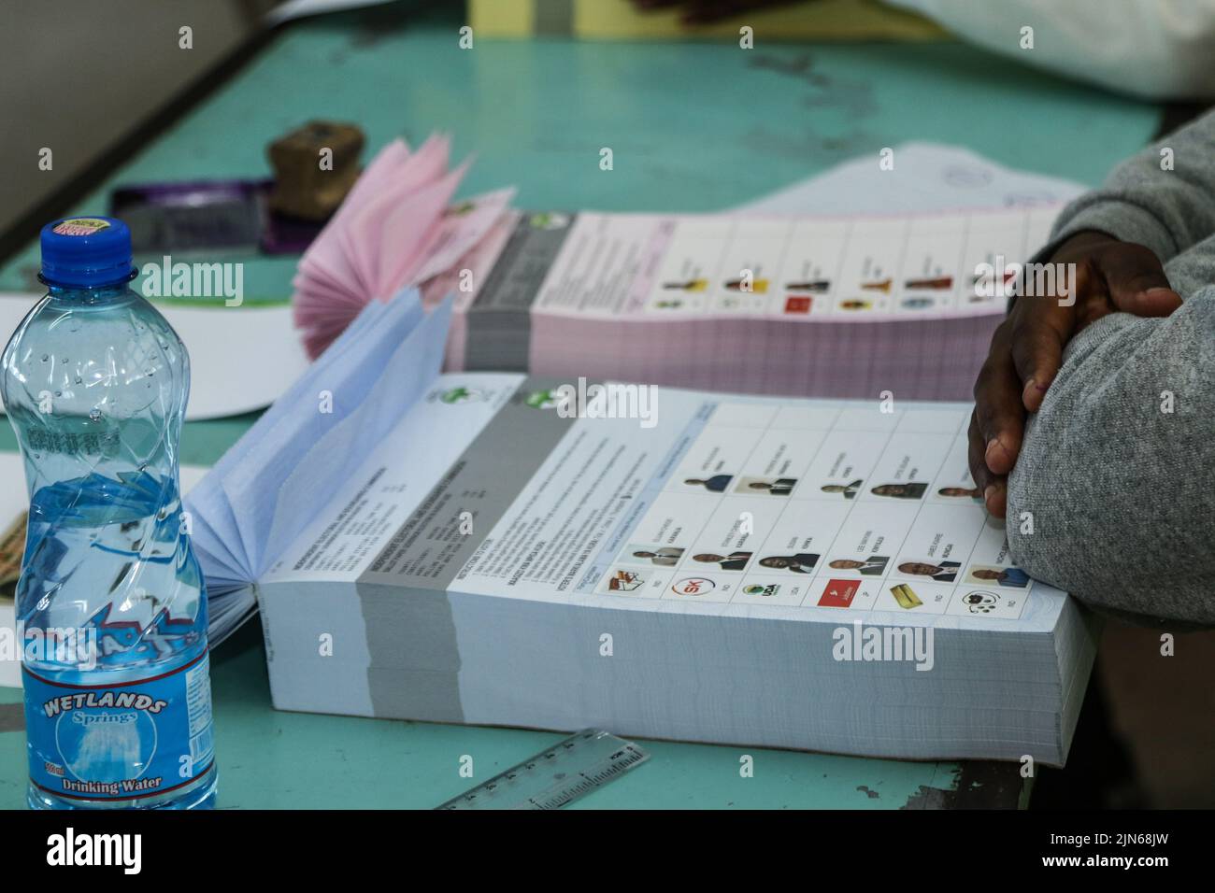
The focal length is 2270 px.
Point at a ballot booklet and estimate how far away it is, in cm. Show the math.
Pixel: (631, 558)
Endpoints: (193, 491), (1093, 630)
Size in the image = sqrt((1093 - 193)^2 + (630 - 491)^2) = 911 px
True size ≈ 33.8 cm
Distance from the camera = focal length * true size / size in the image = 2270 * 33.8 / 911 = 84.2 cm
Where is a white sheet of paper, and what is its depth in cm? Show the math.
Pixel: (915, 186)
Endpoints: (737, 208), (1080, 184)
Size in the image = sqrt((1080 - 737)^2 + (208 - 184)^2) = 344 px
True size ≈ 19.7 cm
Distance from the camera = focal length * true size / size in the image = 2270 * 19.7 / 344 = 130.0 cm
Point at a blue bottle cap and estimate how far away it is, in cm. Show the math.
Pixel: (86, 251)
Endpoints: (43, 254), (130, 250)
Size in the image = sqrt((130 - 43)^2 + (254 - 250)^2) = 87 px
True size ≈ 2.9 cm
Distance from the camera = focal length * true size / size in the image = 2270 * 2.9 / 87 = 75.7 cm
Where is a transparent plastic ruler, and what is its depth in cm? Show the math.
Pixel: (555, 772)
Endpoints: (436, 807), (640, 748)
Size in the image = sqrt((640 - 436)^2 + (807 - 748)^2) = 212 px
True size ≈ 7.5 cm
Distance from the camera = focal length * true size / size in the image = 2270 * 7.5 / 212 = 80.3 cm
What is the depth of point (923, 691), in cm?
79.6
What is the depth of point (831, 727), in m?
0.811
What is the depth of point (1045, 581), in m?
0.813
